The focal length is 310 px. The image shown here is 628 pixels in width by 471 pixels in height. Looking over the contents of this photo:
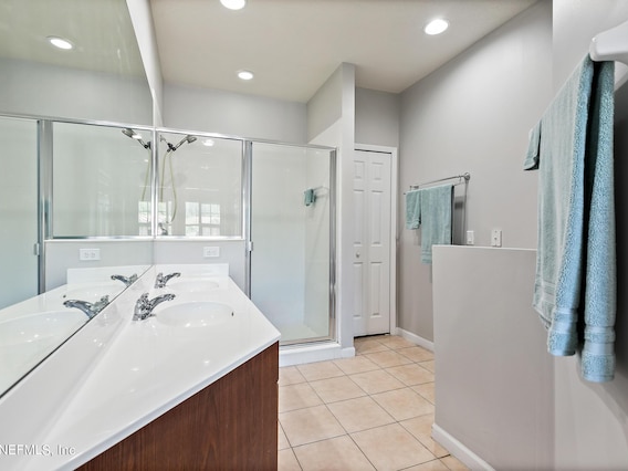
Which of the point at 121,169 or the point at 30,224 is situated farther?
the point at 121,169

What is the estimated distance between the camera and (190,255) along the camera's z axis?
2.46 metres

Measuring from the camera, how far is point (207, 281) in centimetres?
210

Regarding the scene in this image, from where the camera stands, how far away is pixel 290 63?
278 cm

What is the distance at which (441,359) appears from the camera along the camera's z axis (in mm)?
1656

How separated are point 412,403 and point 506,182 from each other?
5.61ft

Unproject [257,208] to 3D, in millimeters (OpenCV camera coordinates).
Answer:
(-615, -288, 3258)

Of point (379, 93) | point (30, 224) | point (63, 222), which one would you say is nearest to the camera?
point (30, 224)

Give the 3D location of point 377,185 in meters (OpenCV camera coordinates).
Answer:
(0.70, -0.55, 3.40)

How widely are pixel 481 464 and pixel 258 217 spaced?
260 centimetres

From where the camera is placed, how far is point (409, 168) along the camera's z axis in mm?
3279

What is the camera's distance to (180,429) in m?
0.65

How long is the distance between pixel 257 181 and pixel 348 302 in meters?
1.59

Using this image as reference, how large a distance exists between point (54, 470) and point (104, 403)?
0.17m

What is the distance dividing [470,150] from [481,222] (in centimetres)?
61

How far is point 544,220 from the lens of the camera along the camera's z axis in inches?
38.9

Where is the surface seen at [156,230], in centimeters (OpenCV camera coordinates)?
(-123, -4, 235)

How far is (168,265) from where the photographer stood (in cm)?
238

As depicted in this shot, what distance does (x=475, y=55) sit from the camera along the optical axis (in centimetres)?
253

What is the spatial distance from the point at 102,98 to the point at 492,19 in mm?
2617

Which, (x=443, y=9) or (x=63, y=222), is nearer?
(x=63, y=222)

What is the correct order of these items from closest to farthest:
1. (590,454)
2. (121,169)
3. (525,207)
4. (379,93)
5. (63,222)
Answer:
(63,222) → (590,454) → (121,169) → (525,207) → (379,93)

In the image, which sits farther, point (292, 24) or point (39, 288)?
point (292, 24)
